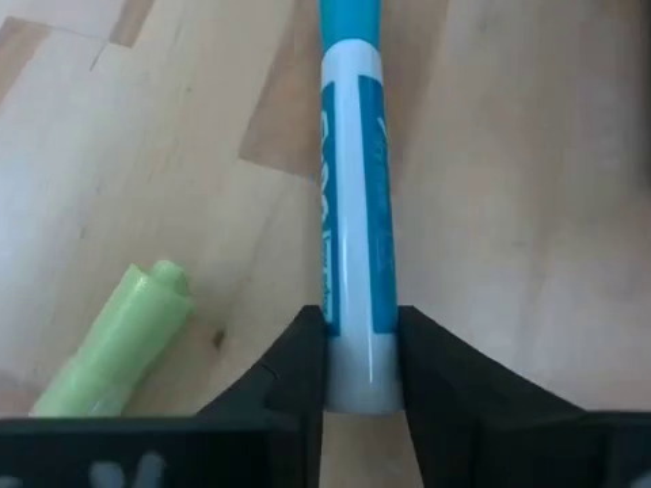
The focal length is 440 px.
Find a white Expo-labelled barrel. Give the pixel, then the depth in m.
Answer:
(360, 232), 0.098 m

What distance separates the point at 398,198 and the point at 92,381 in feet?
0.297

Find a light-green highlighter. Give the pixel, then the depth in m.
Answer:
(114, 344), 0.100 m

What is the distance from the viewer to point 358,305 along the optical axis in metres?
0.094

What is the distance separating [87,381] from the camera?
0.098 m

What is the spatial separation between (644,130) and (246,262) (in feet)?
0.410

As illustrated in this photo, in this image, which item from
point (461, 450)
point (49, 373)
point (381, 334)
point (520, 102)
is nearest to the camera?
point (461, 450)

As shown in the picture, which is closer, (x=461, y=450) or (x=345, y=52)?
(x=461, y=450)

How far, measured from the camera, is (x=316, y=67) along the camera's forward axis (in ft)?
0.453

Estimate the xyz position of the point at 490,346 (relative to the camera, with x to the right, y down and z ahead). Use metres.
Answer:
(0.043, 0.027, 0.116)

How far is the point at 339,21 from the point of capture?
11.5 centimetres

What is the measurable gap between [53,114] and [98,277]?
0.180 feet

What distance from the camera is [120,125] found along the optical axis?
0.435 ft

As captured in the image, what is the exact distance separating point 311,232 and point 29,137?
9.1cm

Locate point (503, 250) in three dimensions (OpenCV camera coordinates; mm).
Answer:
(50, 2, 123)

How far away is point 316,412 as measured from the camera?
2.75 inches

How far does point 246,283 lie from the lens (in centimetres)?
12.0

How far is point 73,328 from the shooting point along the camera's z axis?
0.116m

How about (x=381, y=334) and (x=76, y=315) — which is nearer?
(x=381, y=334)
